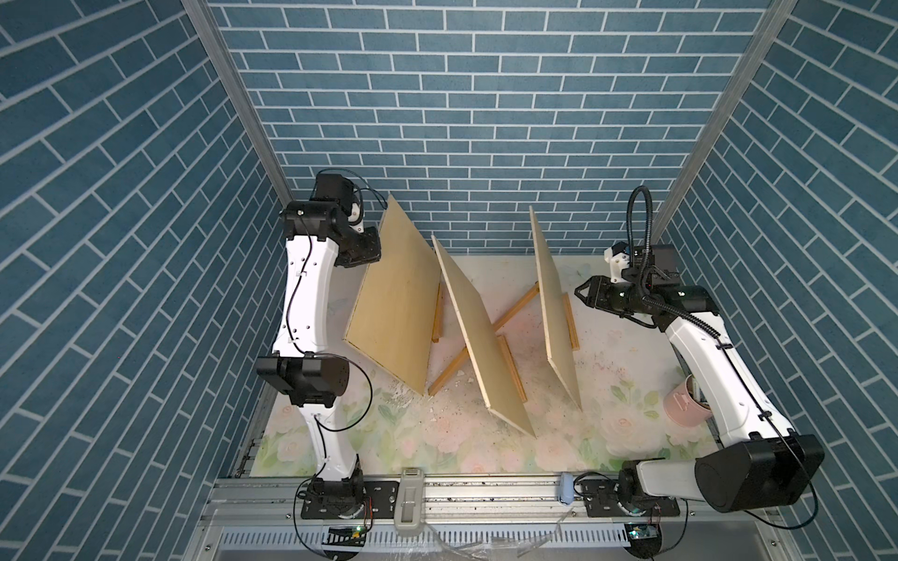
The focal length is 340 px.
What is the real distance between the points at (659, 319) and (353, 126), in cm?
85.7
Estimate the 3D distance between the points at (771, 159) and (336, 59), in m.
0.993
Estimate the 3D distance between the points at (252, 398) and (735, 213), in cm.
132.0
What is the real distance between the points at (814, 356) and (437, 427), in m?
0.794
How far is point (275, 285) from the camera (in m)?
1.021
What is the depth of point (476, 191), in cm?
107.0
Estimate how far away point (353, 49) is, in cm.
77.3
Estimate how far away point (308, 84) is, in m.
0.837
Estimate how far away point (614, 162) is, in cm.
99.7
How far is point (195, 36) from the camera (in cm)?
72.6
